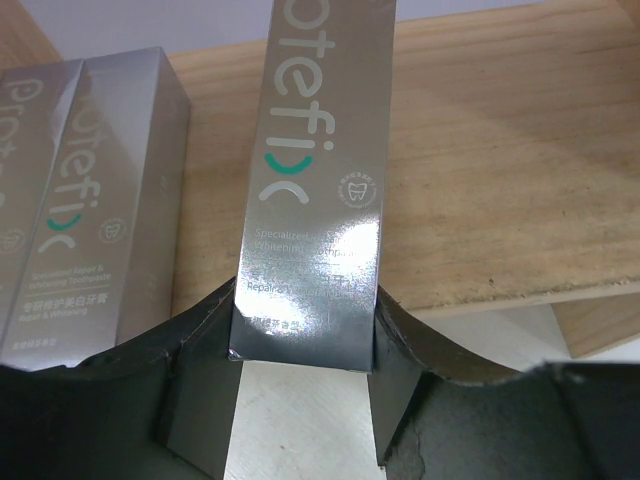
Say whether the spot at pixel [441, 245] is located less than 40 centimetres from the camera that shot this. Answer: yep
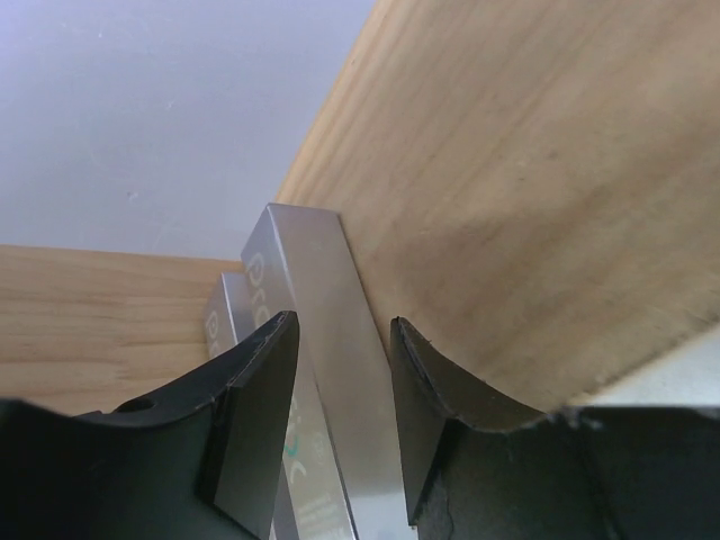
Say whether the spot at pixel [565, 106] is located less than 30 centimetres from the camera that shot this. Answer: yep
